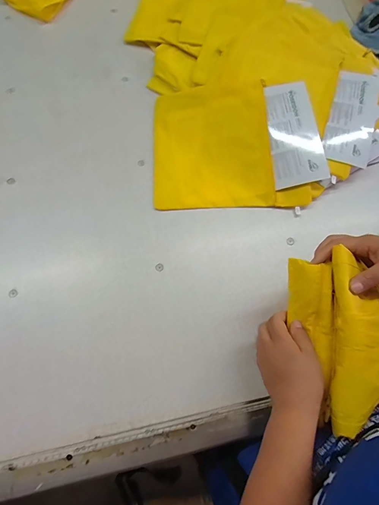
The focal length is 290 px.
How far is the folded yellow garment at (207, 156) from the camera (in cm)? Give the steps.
Edges: (153, 148), (270, 148)
Real span: about 23.1 cm
Span in pixels = 270 - 153 = 117 px
Depth = focal length * real span / span in pixels = 290 * 23.1 / 117 = 57.3 cm
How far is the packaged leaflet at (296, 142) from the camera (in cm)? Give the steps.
Edges: (286, 83), (303, 184)
Real span: about 19.6 cm
Span in pixels = sqrt((303 - 286)^2 + (184 - 83)^2) = 102 px
Depth = focal length * real span / span in pixels = 290 * 19.6 / 102 = 55.7 cm
